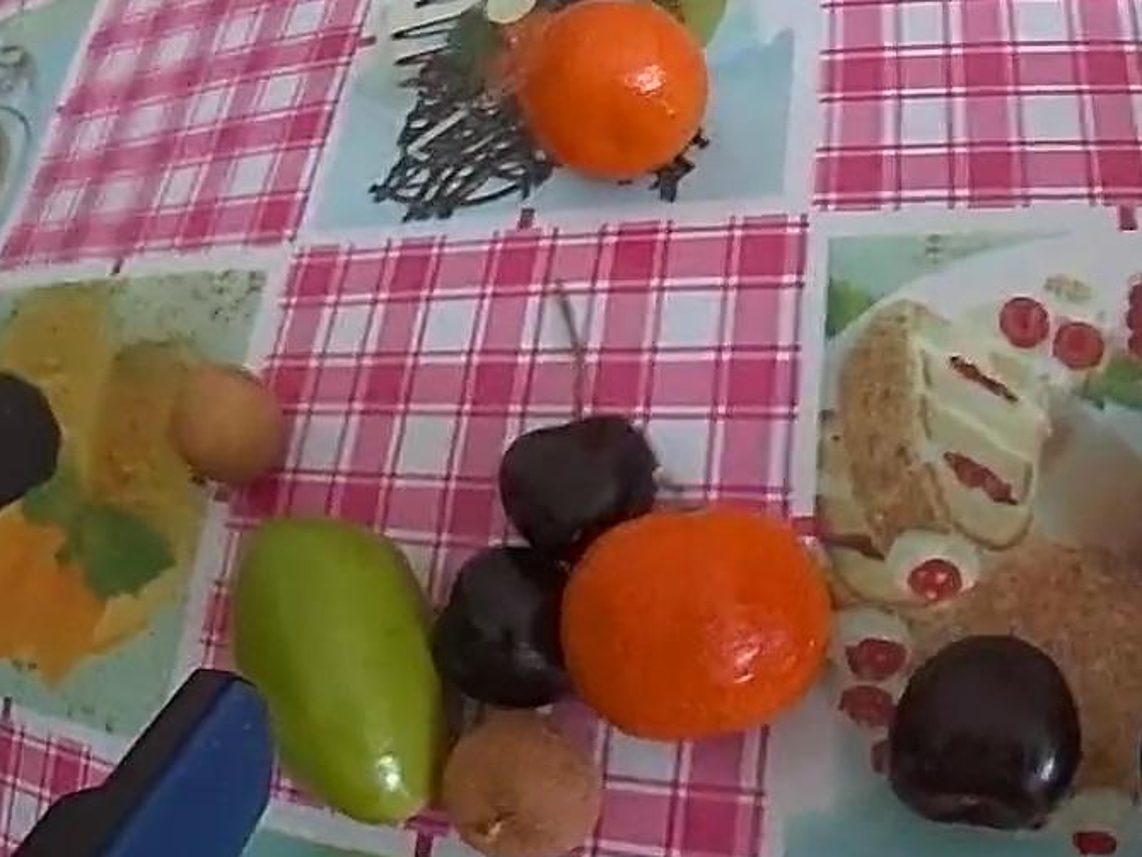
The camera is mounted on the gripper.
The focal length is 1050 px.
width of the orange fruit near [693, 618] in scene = 4.0 cm
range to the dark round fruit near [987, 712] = 14.0 cm
